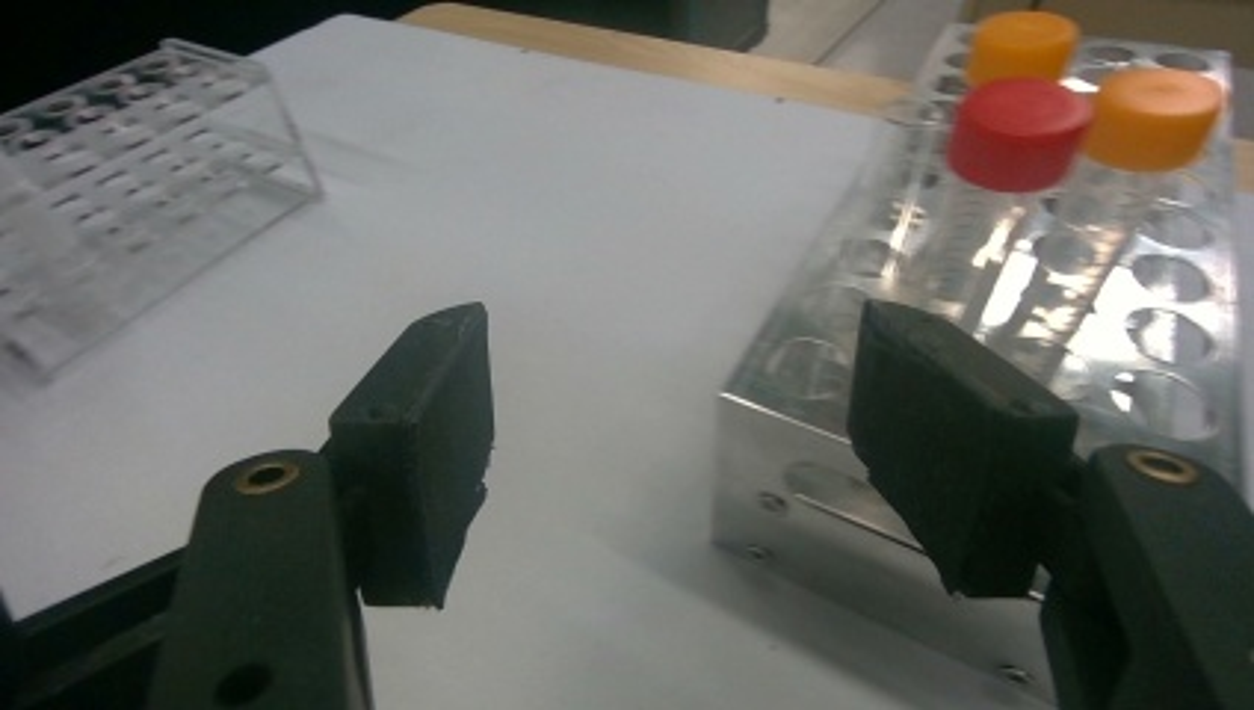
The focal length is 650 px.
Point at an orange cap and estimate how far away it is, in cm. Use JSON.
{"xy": [1154, 105], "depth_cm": 11.5}
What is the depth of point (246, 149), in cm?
30.9
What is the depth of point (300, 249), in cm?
32.0
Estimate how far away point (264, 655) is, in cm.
4.8
